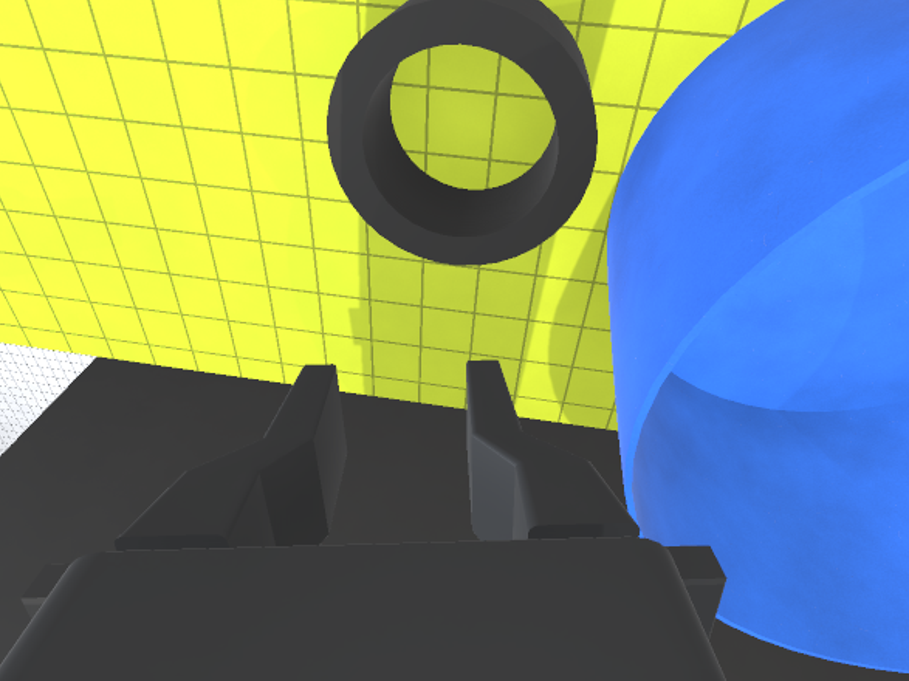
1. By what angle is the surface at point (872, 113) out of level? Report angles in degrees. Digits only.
89
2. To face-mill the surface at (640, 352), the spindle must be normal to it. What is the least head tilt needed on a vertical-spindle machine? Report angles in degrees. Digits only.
89
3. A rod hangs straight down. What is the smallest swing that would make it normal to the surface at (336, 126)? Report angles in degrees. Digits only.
0
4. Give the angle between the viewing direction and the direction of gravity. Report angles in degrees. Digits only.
41
